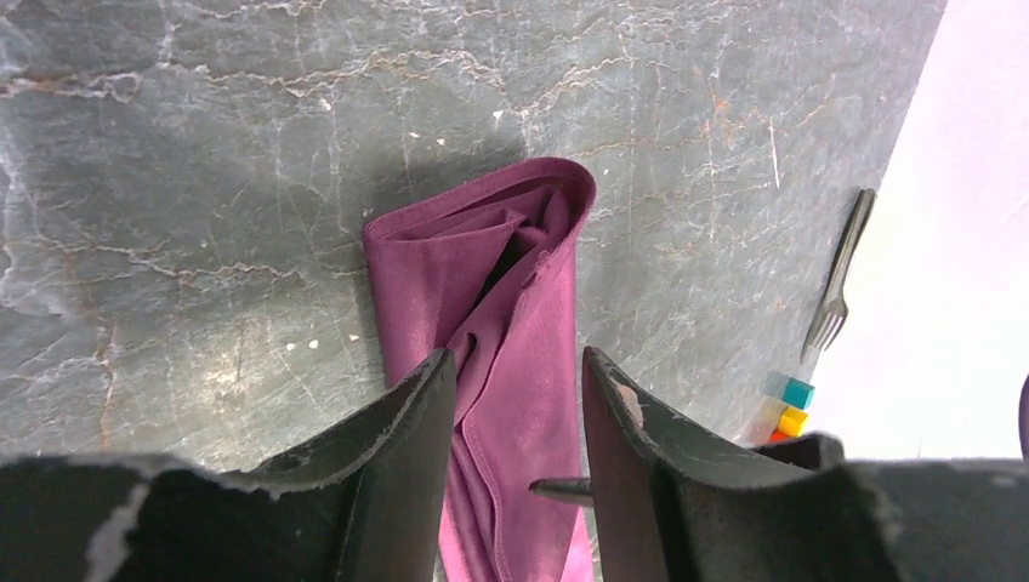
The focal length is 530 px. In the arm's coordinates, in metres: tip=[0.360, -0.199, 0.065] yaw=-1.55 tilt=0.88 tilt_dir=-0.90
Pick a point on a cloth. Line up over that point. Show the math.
Cloth: pixel (470, 254)
Spot straight below the gripper: (433, 315)
Offset right in the image ≈ 0.014 m
Offset up in the image ≈ 0.019 m
Image right, in the arm's axes = (cos(yaw), sin(yaw)) = (cos(-1.55), sin(-1.55)) = (0.021, -1.000)
Image up, in the arm's axes = (-sin(yaw), cos(yaw)) = (1.000, 0.021)
Move = offset right × image right + offset up × image up = 0.014 × (0.021, -1.000) + 0.019 × (1.000, 0.021) = (0.019, -0.014) m
New position = tip + move = (0.360, -0.199) + (0.019, -0.014) = (0.379, -0.213) m
Distance to move = √(0.019² + (-0.014)²) = 0.024 m
Lined up before the move (within 0.02 m)? 0.024 ≥ 0.02, so no
